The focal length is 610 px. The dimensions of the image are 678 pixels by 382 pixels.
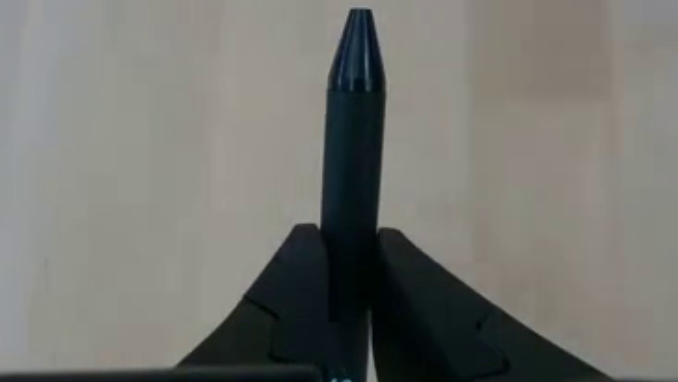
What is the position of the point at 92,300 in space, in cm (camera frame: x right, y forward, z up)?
(-9.3, 22.4, -4.1)

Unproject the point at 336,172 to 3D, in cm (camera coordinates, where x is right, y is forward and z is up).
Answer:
(-0.1, 9.7, 0.3)

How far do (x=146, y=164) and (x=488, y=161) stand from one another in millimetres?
127

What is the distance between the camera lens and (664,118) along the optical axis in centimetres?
20.2

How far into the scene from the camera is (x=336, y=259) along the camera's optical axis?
9.6 cm

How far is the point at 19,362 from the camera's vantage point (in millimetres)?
225

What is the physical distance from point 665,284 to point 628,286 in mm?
11

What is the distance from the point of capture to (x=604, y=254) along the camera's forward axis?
7.81 inches

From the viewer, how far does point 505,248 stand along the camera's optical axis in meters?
0.203

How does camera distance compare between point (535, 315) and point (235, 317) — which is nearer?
point (235, 317)

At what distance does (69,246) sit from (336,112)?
0.571 ft

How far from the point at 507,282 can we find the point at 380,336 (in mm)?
122

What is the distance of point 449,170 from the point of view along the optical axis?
210mm

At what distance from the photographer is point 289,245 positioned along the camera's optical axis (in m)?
0.098

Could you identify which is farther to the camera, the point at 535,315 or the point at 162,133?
the point at 162,133

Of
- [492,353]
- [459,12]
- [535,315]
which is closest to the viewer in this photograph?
[492,353]

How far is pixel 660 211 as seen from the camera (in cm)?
19.8

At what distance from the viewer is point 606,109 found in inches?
8.08

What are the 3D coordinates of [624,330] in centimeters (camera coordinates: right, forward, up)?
(8.8, 19.4, -4.3)

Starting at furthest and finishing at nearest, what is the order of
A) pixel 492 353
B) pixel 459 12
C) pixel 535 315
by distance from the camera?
pixel 459 12 > pixel 535 315 > pixel 492 353

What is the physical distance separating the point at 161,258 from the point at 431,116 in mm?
111

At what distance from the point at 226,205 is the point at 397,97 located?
7.4cm
